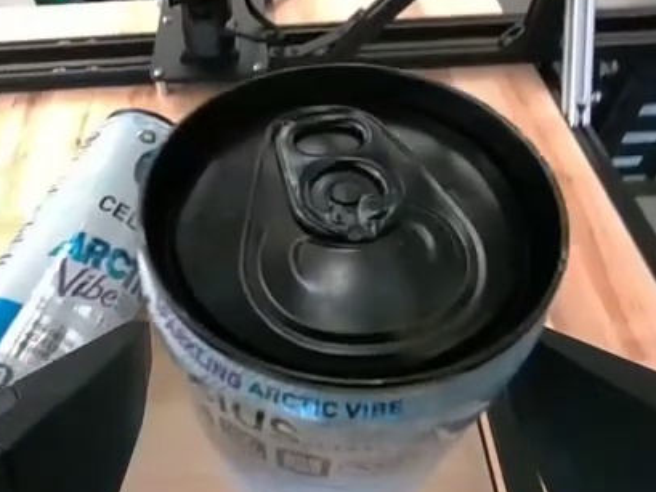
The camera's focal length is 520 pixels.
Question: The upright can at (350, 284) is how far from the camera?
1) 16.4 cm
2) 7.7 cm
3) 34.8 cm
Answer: 2

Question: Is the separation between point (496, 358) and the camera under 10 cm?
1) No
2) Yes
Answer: 2

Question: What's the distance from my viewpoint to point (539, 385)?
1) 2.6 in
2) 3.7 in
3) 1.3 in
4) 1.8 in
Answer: 2

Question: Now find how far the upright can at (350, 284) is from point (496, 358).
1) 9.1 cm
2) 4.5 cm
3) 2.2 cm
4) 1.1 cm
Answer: 3

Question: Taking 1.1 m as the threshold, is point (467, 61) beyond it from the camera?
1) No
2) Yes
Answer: 1

